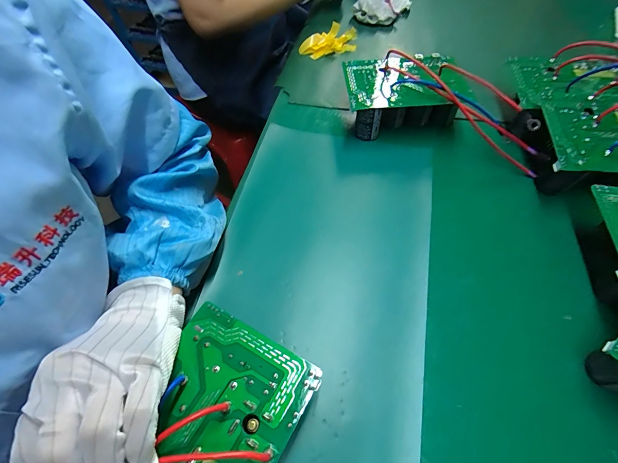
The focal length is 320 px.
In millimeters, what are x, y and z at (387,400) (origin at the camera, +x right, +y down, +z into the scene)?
(66, 142, 269)

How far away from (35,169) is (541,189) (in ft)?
1.61

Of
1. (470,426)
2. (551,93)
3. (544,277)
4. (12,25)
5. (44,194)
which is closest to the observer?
(12,25)

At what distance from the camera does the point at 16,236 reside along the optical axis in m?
0.18

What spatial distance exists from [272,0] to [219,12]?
0.508 ft

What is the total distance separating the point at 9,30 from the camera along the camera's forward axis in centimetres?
15.4

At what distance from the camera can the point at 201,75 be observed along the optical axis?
70.4 centimetres

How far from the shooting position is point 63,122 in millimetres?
179

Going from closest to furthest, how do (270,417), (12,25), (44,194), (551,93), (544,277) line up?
(12,25) → (44,194) → (270,417) → (544,277) → (551,93)

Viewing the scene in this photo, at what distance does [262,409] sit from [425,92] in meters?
0.40

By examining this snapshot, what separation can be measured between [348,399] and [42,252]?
9.68 inches

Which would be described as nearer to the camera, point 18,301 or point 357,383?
point 18,301

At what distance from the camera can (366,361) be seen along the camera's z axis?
0.29 metres

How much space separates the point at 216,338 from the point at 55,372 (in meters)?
0.10

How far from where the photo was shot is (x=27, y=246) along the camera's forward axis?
18.4 cm

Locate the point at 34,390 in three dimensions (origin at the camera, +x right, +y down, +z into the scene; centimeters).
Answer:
(-15.3, 8.9, 17.8)

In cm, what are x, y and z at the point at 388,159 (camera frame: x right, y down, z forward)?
(10.8, -9.8, 43.5)

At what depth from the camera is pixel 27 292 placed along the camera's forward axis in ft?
0.62

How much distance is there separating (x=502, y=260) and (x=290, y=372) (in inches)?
10.26

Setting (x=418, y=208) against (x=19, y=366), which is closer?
(x=19, y=366)

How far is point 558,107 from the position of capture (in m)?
0.38

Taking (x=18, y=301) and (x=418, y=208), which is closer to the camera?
(x=18, y=301)

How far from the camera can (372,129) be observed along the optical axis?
427 mm
